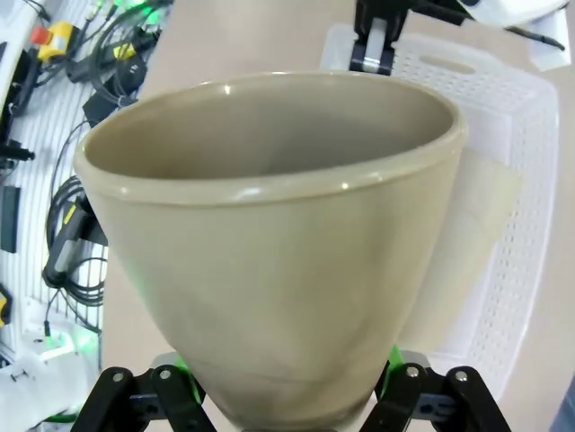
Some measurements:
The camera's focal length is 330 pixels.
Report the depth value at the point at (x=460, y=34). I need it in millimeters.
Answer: 282 mm
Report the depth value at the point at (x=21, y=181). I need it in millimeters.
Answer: 552 mm
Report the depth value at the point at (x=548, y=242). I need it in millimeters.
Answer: 268 mm
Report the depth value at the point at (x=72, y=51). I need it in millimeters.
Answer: 480 mm
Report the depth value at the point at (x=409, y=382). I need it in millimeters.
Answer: 87 mm
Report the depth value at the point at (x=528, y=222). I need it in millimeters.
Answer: 232 mm
